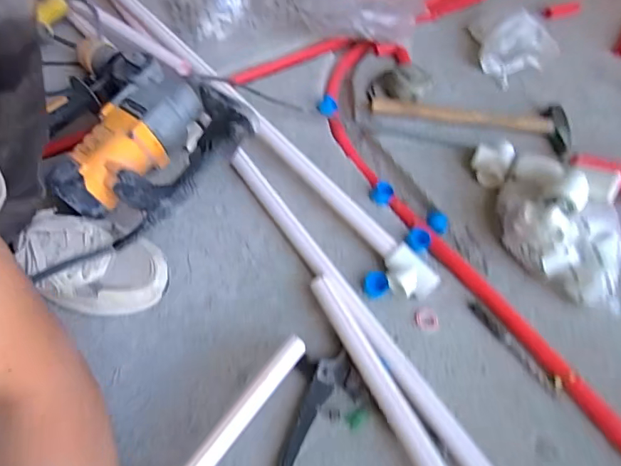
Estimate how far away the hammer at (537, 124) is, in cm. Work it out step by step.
Opposite edges: (370, 97), (570, 143)
True span across the line of sight ≈ 33.0 cm
Span in the image = √((570 − 370)² + (143 − 97)²) = 205 px
Focal length ≈ 450 px
Depth = focal length × true span ÷ span in the image = 450 × 33.0 ÷ 205 = 72.4 cm
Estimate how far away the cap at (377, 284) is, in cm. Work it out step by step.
Opposite edges: (375, 270), (375, 298)
True span across the line of sight ≈ 3.5 cm
Span in the image = 298 − 270 = 28 px
Depth = focal length × true span ÷ span in the image = 450 × 3.5 ÷ 28 = 56.2 cm
